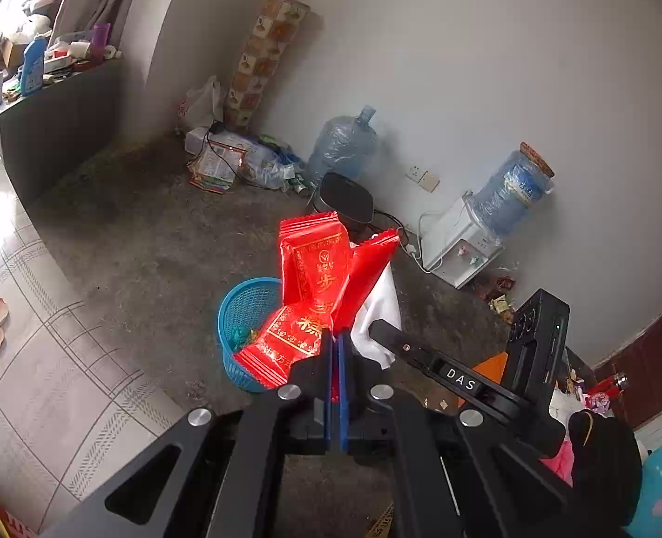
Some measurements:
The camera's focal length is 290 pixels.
Need the farther of the surface at (301,426) and the surface at (363,214) from the camera. Answer in a sentence.
Of the surface at (301,426) and the surface at (363,214), the one sitting further away is the surface at (363,214).
Taking 2.2m as the threshold, is the surface at (232,91) beyond it from the camera?
no
From the camera, how far is the surface at (281,170) (meters)? Answer in a sentence.
Relative to the camera, the surface at (281,170) sits at a depth of 1.204m.
